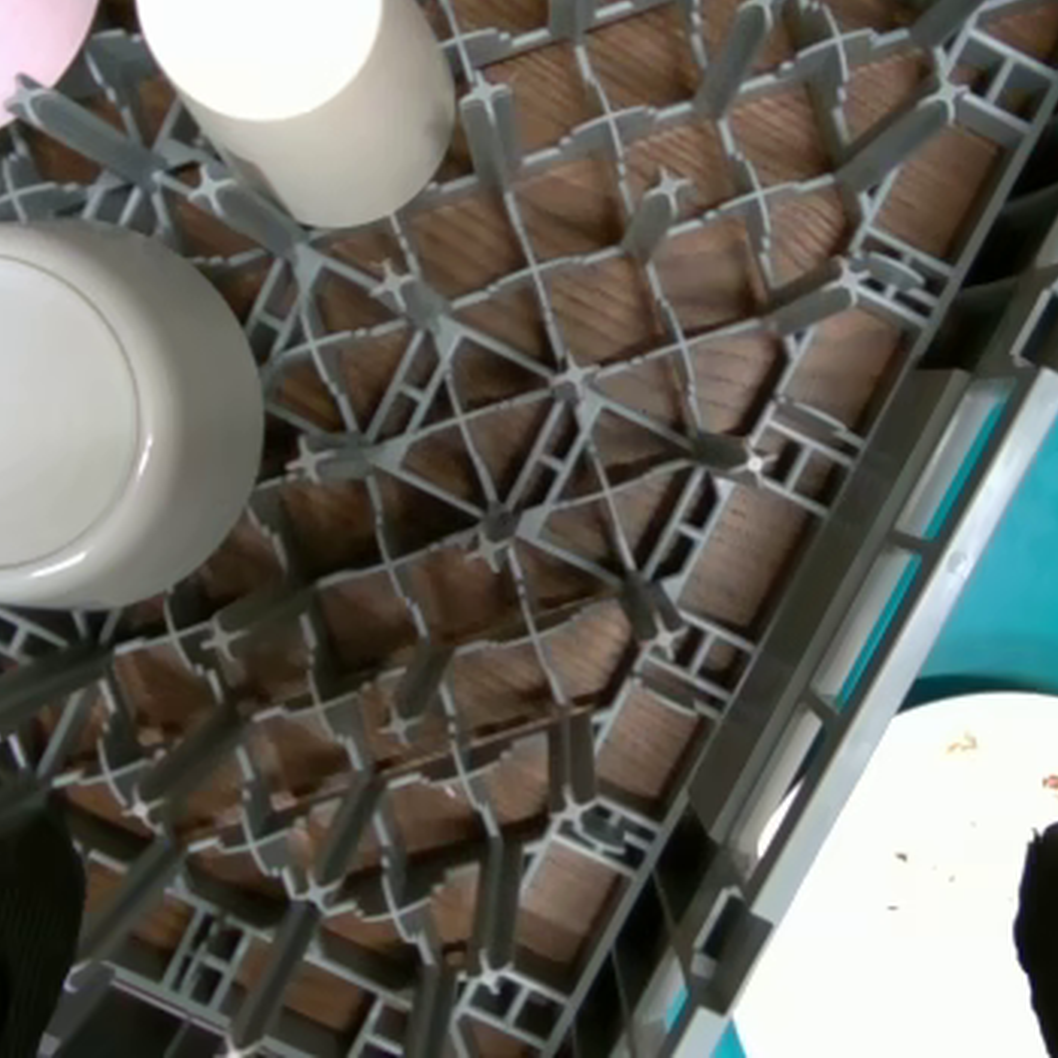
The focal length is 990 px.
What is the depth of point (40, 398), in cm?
25.0
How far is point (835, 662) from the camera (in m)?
0.285
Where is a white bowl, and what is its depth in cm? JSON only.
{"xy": [37, 389], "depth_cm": 25.0}
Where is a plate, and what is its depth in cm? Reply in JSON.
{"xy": [886, 971], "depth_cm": 35.5}
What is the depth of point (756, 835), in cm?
28.2
